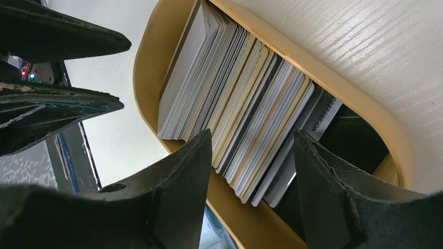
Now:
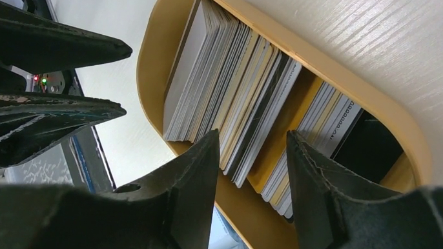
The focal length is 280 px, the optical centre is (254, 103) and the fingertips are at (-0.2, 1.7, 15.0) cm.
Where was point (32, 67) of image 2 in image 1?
[32, 56]
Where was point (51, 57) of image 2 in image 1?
[53, 46]
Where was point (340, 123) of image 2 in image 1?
[319, 121]
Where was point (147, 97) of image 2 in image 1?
[142, 95]
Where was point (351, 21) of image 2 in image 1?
[335, 28]
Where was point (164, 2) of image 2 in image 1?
[165, 3]
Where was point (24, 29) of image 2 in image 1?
[31, 18]
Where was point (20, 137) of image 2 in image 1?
[16, 128]
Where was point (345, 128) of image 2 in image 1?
[324, 127]
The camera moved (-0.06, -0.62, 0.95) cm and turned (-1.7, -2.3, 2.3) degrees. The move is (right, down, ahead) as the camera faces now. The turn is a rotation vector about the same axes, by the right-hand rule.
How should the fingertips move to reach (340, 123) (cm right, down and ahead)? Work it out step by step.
Same point in image 1: (319, 121)
Lens distortion: small
With the camera's turn undone = (319, 121) rotated by (1.7, 2.3, -2.3) degrees = (331, 110)
Parallax in y = 110 - 123 = -13 px
Pixels from centre = 110 - 103 = 7 px
Depth = (focal length * move down - pixels from centre * move ahead) / parallax = (280 * (-0.62) - 7 * 0.95) / (-13) = (-173.6 - 6.65) / (-13) = -180.25 / (-13) = 13.9 cm
Right of the camera = (x - centre x) * depth / focal length = (340 - 254) * 13.9 / 280 = 4.3 cm
Down from the camera = (y - centre y) * depth / focal length = (123 - 103) * 13.9 / 280 = 1.0 cm
Offset = (right, down, depth) - fingertips = (4.3, 1.0, 13.9) - (-0.2, 1.7, 15.0) = (4.5, -0.7, -1.1) cm
Is that point where the fingertips would close? maybe
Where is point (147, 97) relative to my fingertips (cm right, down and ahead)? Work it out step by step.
Same point in image 1: (142, 95)
Lens distortion: small
With the camera's turn undone = (142, 95) rotated by (1.7, 2.3, -2.3) degrees = (154, 91)
Parallax in x = 154 - 147 = 7 px, too small to triangulate
Depth ~ 20.2 cm
Right of the camera = (x - centre x) * depth / focal length = (147 - 254) * 20.2 / 280 = -7.7 cm
Down from the camera = (y - centre y) * depth / focal length = (97 - 103) * 20.2 / 280 = -0.4 cm
Offset = (right, down, depth) - fingertips = (-7.7, -0.4, 20.2) - (-0.2, 1.7, 15.0) = (-7.5, -2.1, 5.2) cm
Is that point where the fingertips would close? no
